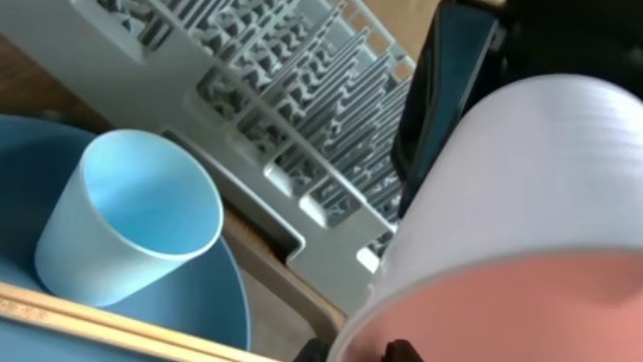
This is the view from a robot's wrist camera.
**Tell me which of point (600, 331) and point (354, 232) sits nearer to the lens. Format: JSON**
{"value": "point (600, 331)"}

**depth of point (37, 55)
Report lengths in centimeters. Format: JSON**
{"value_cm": 34.1}

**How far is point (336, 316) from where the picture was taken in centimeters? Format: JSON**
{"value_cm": 41.8}

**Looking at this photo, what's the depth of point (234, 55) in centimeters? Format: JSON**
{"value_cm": 50.8}

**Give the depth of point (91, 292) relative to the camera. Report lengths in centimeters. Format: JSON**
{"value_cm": 24.5}

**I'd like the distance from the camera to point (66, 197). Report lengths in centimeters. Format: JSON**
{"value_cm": 22.3}

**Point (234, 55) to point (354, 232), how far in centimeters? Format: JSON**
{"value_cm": 25.1}

